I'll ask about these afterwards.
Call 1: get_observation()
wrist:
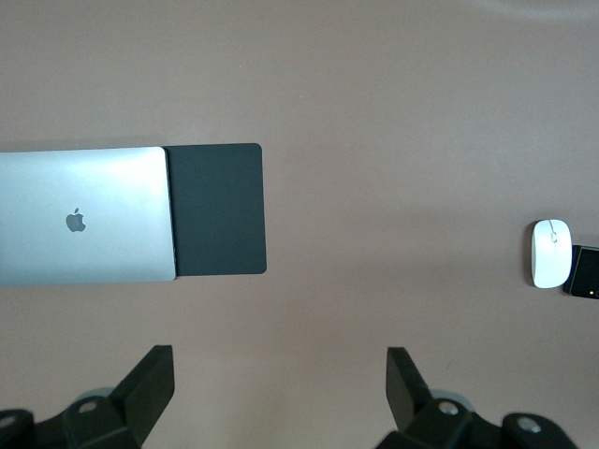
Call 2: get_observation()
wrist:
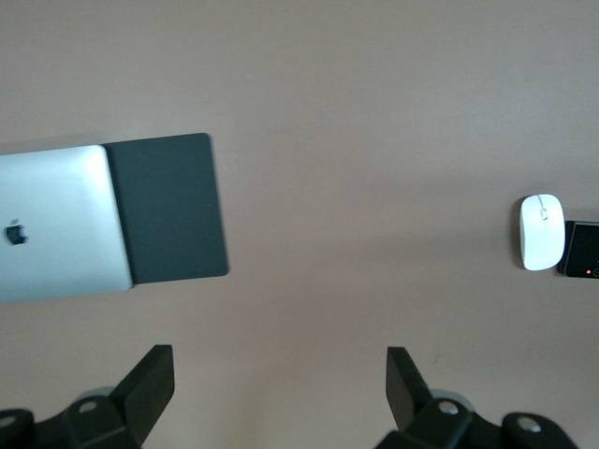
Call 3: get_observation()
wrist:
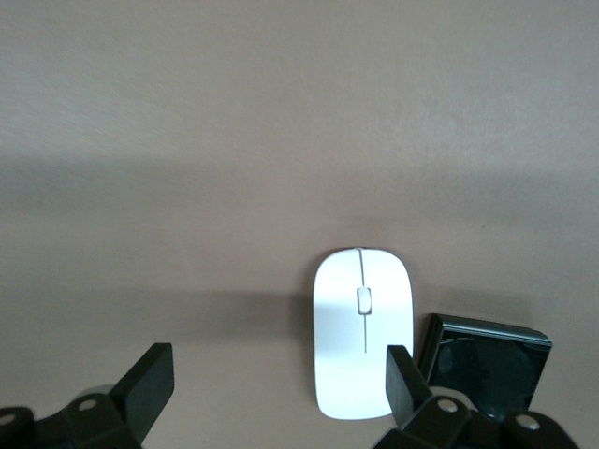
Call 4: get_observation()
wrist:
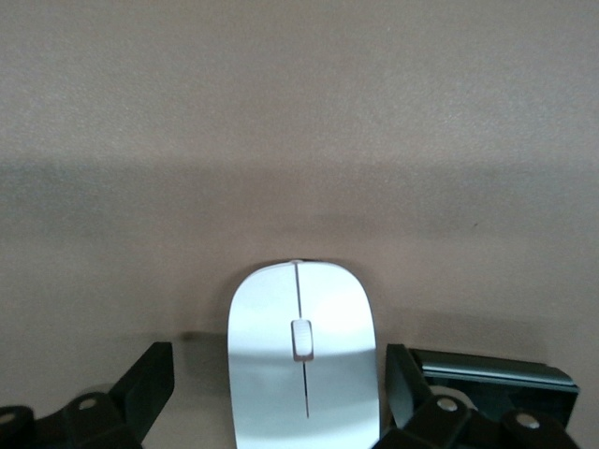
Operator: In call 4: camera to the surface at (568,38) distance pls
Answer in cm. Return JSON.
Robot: {"result_cm": 13.9}
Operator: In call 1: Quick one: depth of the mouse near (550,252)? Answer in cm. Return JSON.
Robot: {"result_cm": 56.8}
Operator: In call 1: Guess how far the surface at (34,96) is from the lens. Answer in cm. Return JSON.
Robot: {"result_cm": 55.0}
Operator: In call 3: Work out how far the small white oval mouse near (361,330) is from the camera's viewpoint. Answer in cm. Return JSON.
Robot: {"result_cm": 20.3}
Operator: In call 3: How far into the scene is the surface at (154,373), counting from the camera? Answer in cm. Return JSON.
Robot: {"result_cm": 13.2}
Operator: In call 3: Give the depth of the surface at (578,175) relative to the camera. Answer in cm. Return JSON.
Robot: {"result_cm": 21.2}
